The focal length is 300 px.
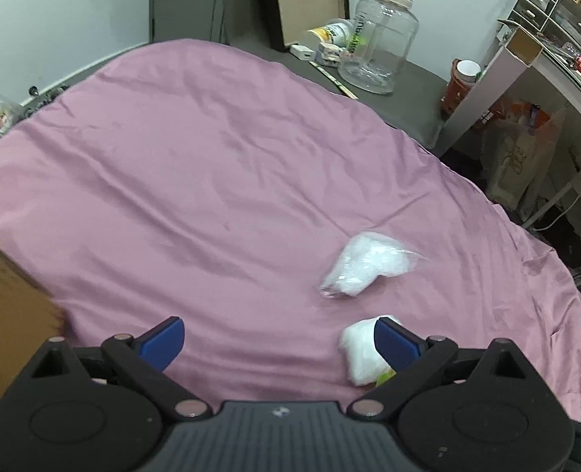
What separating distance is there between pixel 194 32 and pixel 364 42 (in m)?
0.959

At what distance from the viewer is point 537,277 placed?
0.295 m

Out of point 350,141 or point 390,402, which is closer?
point 390,402

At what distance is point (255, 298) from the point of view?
220 mm

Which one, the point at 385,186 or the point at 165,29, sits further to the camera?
the point at 165,29

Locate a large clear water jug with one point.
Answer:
(380, 39)

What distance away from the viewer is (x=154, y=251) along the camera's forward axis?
22.2cm

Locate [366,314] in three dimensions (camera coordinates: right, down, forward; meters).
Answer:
(0.061, 0.062, 0.231)

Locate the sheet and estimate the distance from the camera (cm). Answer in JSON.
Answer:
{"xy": [202, 172], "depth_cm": 27.5}

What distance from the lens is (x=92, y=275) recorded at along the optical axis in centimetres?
19.6

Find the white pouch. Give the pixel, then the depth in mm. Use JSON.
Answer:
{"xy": [360, 353], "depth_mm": 182}

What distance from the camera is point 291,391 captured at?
181 mm

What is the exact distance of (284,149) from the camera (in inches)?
12.22

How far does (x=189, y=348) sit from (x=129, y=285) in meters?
0.067

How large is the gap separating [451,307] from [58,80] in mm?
1539

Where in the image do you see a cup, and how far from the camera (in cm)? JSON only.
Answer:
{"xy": [459, 83], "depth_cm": 45.6}

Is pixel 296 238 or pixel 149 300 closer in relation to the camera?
pixel 149 300

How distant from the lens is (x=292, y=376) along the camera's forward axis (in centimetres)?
18.9

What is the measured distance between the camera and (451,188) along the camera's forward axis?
1.078ft

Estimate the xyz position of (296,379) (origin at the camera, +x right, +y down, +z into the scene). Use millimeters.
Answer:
(5, 96, 188)

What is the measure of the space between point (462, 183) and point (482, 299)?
16.2 cm
